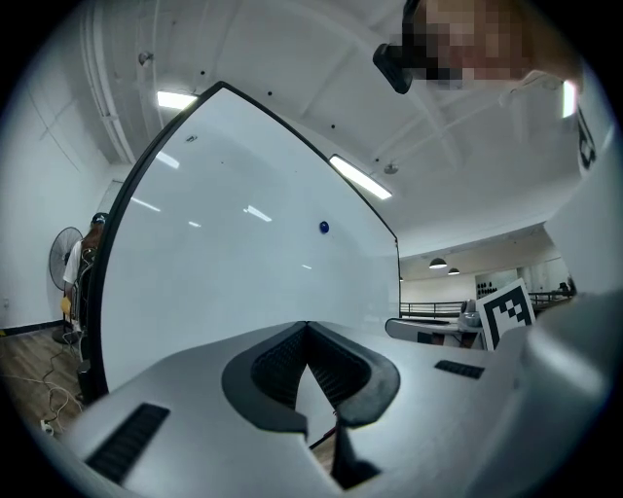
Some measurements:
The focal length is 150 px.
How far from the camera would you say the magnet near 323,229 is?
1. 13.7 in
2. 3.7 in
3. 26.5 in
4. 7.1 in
1
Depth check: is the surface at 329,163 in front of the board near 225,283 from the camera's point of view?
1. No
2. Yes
1
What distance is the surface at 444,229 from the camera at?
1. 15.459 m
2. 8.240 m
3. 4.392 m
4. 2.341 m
4
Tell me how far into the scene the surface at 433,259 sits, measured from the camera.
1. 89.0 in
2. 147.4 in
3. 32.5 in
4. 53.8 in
2
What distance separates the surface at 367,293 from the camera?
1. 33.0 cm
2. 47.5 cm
2
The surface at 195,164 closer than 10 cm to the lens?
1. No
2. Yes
1
